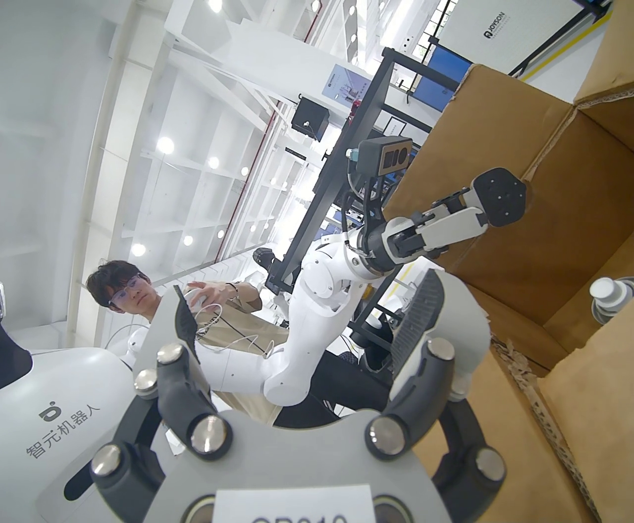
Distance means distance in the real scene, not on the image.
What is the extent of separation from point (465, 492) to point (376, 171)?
256mm

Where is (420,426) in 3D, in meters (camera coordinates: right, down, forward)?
(0.030, 0.043, 0.061)

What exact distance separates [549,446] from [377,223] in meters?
0.243

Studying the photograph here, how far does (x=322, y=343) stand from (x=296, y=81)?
399.5 cm

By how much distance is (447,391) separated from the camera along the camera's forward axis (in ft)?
0.220

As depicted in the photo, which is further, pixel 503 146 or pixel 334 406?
pixel 334 406

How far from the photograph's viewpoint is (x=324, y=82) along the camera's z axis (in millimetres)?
3236

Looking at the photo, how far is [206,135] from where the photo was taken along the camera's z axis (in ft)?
14.040

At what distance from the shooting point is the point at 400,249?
230 millimetres

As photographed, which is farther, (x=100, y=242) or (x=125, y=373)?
(x=100, y=242)

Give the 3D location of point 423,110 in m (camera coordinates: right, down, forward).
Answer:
(1.608, -2.077, 3.133)

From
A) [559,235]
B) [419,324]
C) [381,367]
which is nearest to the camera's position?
[419,324]

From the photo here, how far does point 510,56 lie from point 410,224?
11.734 feet

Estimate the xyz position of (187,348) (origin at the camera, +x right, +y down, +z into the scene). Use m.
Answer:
(-0.042, 0.031, 0.084)

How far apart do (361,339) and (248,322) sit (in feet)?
2.583

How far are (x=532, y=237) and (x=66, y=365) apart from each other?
62.7 cm

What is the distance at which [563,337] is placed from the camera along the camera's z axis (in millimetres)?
275

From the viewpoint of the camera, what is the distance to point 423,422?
0.202ft

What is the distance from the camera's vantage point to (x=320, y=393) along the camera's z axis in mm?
870

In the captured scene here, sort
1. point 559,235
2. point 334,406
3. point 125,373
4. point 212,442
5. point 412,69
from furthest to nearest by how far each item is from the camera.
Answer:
point 334,406
point 412,69
point 125,373
point 559,235
point 212,442

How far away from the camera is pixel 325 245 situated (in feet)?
1.201

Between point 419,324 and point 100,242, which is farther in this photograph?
point 100,242

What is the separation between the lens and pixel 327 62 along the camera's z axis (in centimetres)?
317.0
